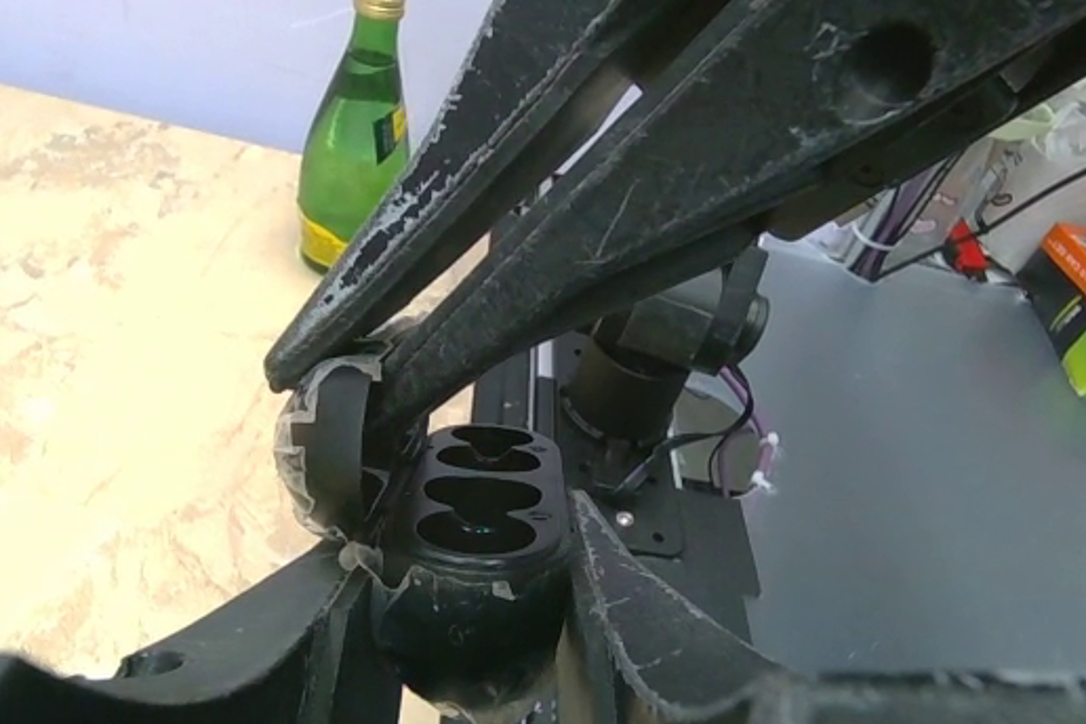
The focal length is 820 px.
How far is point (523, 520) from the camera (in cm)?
11.2
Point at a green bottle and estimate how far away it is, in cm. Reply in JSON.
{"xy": [352, 123], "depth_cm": 48.4}
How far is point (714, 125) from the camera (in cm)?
8.3
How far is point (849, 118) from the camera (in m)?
0.078
